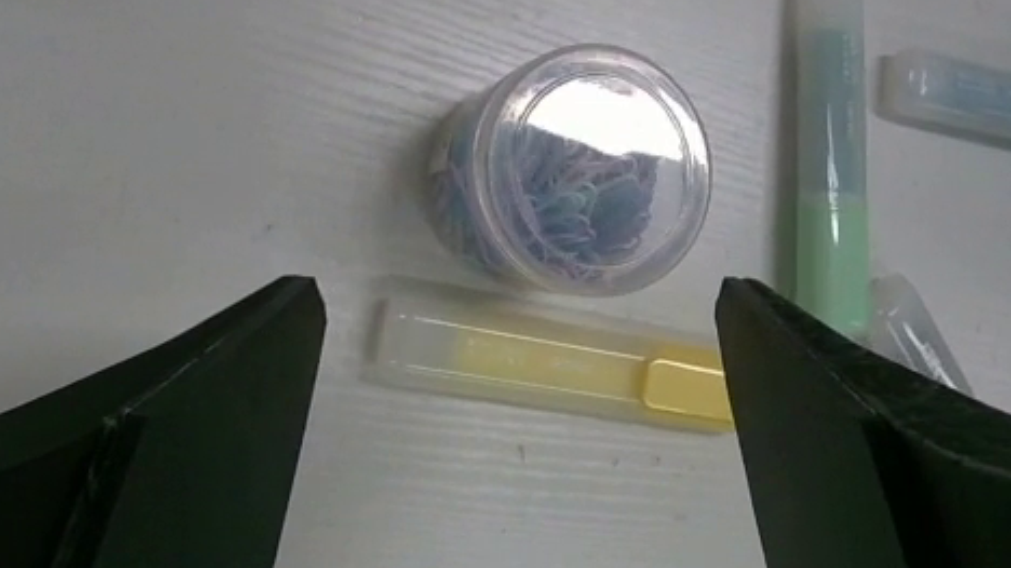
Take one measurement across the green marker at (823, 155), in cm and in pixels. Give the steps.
Physical size ≈ 2.1 cm
Opposite edges: (798, 155), (865, 155)
Apparent size = 865 − 798 = 67 px
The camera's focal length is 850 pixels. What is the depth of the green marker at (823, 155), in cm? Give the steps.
Distance from the camera = focal length × physical size ÷ apparent size = 850 × 2.1 ÷ 67 = 26.6 cm
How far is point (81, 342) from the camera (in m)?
0.199
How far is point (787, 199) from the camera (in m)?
0.278
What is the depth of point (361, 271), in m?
0.225
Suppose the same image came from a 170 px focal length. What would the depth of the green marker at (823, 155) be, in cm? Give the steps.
Distance from the camera = focal length × physical size ÷ apparent size = 170 × 2.1 ÷ 67 = 5.3 cm
